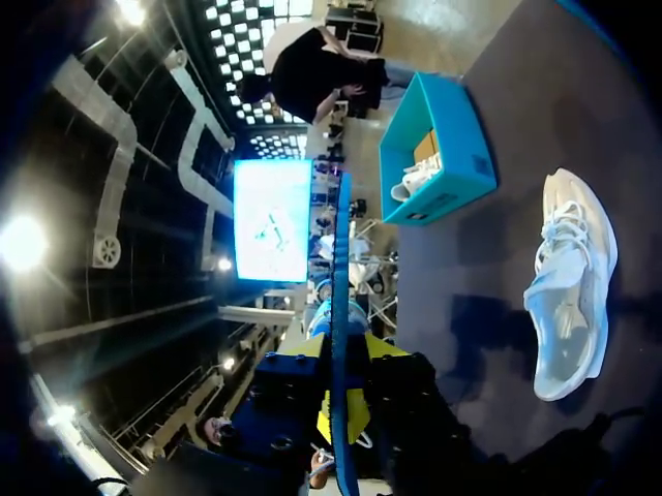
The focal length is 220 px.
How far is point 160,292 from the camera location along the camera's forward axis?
3.680 metres

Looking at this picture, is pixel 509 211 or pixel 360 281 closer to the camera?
pixel 509 211

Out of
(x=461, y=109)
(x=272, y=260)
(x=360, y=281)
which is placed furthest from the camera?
(x=360, y=281)

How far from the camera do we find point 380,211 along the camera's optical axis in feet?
12.344

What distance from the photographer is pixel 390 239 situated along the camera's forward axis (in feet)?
10.613

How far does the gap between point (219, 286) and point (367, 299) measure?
5.118 metres

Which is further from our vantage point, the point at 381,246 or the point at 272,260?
the point at 381,246

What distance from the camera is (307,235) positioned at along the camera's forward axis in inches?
69.01

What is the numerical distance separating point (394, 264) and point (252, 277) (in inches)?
68.22

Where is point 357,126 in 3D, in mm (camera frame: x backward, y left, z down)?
(-5458, -340, -3639)

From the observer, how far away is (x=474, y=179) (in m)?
0.338

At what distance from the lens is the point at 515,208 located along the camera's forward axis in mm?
304

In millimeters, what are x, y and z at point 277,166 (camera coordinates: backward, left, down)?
(-1523, 520, -670)

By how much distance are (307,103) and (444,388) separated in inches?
50.18

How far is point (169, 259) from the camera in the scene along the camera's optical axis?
395.7 centimetres

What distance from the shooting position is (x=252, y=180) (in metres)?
1.532

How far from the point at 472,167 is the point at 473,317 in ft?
1.055

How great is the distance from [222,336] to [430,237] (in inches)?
277.65

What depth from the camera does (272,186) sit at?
5.170 feet

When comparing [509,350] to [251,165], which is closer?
[509,350]

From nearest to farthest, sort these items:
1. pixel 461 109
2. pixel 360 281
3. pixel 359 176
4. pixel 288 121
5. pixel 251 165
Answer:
1. pixel 461 109
2. pixel 251 165
3. pixel 360 281
4. pixel 359 176
5. pixel 288 121

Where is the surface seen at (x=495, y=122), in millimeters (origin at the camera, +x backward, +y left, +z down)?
(-312, -316, -276)

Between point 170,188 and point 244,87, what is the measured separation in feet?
15.530
